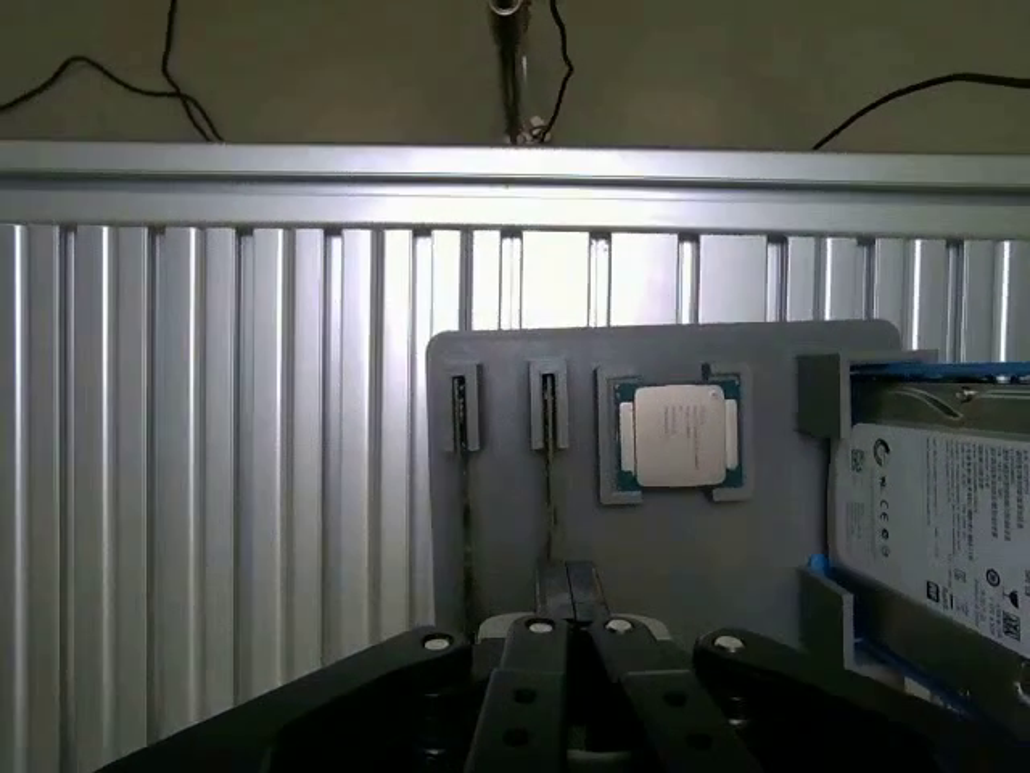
<question>Which way would a fan aimed from the hard drive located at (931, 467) at the square silver processor chip located at (678, 417) push the air, right or left as seen by the camera?</question>
<answer>left</answer>
<question>If a curtain were drawn across the photo starting from the right edge, would the hard drive be hidden before the centre is?</question>
<answer>yes</answer>
